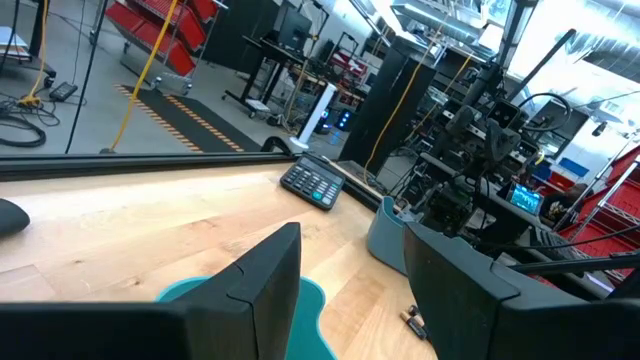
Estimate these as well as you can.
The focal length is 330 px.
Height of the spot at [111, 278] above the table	0 millimetres
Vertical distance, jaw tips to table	199 millimetres
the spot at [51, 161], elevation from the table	15 millimetres
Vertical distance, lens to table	244 millimetres
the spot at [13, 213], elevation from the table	18 millimetres
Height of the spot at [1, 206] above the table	21 millimetres
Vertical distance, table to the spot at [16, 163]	17 millimetres
